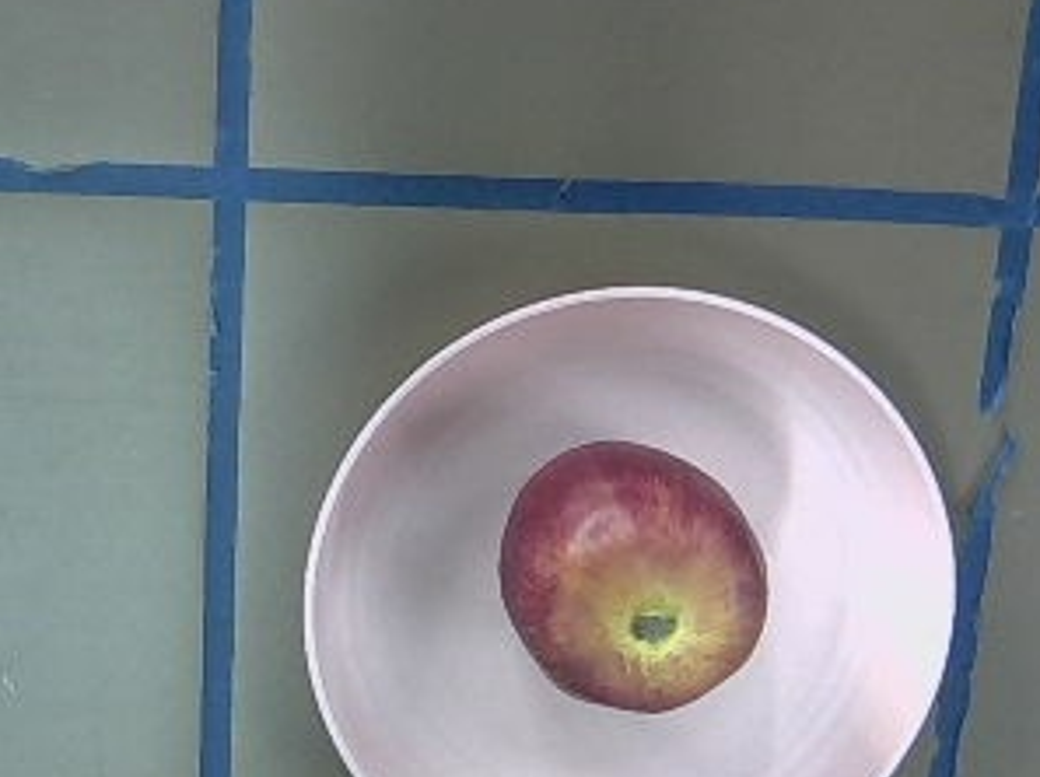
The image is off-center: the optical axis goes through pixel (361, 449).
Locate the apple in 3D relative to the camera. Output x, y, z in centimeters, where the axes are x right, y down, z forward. (7.2, 3.4, 43.7)
